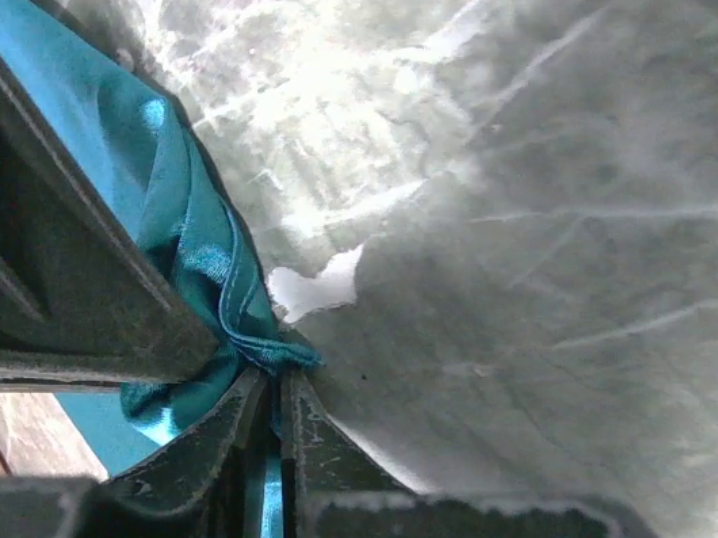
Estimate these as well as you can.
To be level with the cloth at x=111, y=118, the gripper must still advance 0.06 m.
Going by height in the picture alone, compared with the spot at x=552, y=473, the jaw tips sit higher.
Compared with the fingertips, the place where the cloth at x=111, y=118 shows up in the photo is higher.
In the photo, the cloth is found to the left of the gripper.
